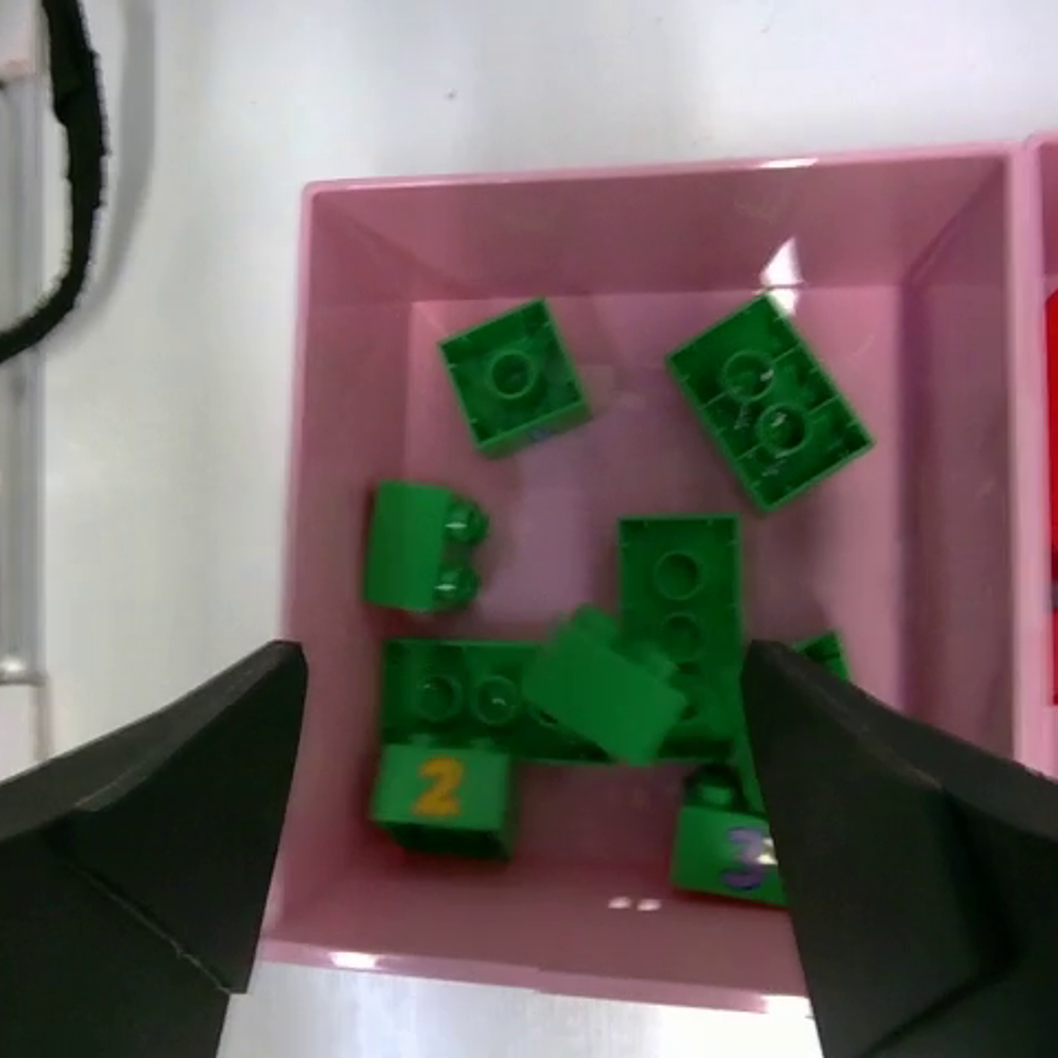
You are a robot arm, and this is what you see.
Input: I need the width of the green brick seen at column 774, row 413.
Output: 0.031 metres
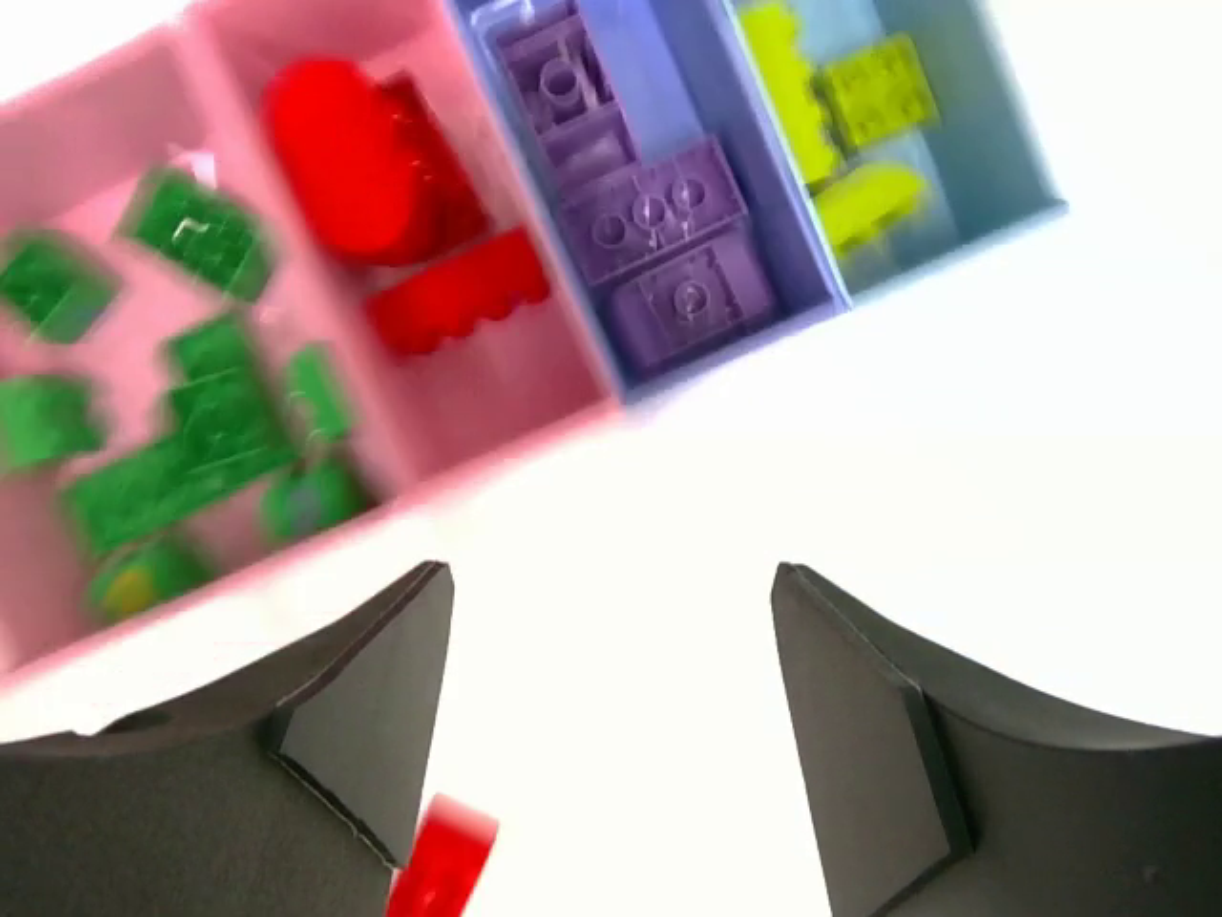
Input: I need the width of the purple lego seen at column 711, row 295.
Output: 0.032 metres
